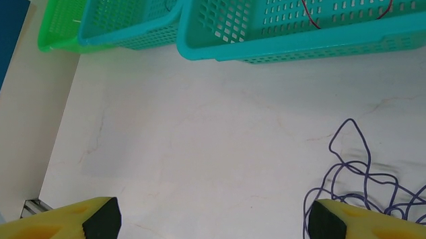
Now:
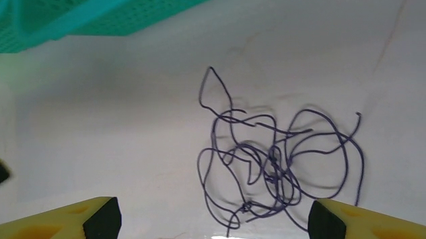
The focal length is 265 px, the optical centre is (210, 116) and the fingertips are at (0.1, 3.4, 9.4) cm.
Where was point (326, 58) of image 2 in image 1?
out of view
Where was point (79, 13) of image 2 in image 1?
[252, 46]
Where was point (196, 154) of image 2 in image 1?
[305, 189]
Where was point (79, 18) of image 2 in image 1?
[253, 51]
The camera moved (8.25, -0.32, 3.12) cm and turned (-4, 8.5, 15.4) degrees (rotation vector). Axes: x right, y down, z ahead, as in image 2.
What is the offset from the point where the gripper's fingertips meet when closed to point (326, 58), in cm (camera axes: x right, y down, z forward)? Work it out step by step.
Match in image 1: out of view, so can't triangulate
Estimated depth ≈ 20.2 cm
Right of the camera = (x - centre x) * depth / focal length = (326 - 210) * 20.2 / 265 = 8.8 cm
Down from the camera = (y - centre y) * depth / focal length = (58 - 116) * 20.2 / 265 = -4.4 cm
From the fingertips = (right, down, depth) - fingertips = (8.8, -4.4, 20.2) - (0.1, 3.4, 9.4) = (8.7, -7.8, 10.8) cm
Between the fingers? no
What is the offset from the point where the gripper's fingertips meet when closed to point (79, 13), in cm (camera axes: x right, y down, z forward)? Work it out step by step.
Match in image 1: (252, 46)
Lens distortion: small
Without the rotation = (252, 46) rotated by (4, -8.5, -15.4) degrees = (190, 23)
Disparity in x = 190 - 79 = 111 px
Pixels from centre = 190 - 210 = -20 px
Depth = (focal length * move right - pixels from centre * move ahead) / disparity = (265 * 8.25 - (-20) * 3.12) / 111 = (2186.25 - (-62.4)) / 111 = 2248.65 / 111 = 20.3 cm
Right of the camera ≈ -10.2 cm
Down from the camera ≈ -7.9 cm
From the fingertips = (right, down, depth) - fingertips = (-10.2, -7.9, 20.3) - (0.1, 3.4, 9.4) = (-10.3, -11.3, 10.9) cm
Between the fingers? no
